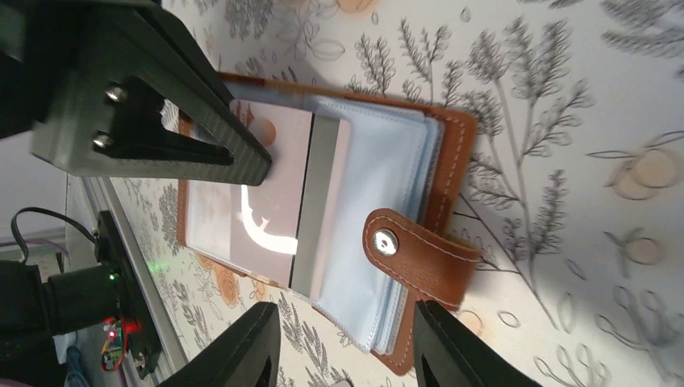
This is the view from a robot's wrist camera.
The left-right offset of the shiny metal snap seen at (385, 242) with respect to the end effector is 12 millimetres right.
Projected onto the approach axis, the distance from the fingertips to the shiny metal snap seen at (385, 242) comes to 27 millimetres.
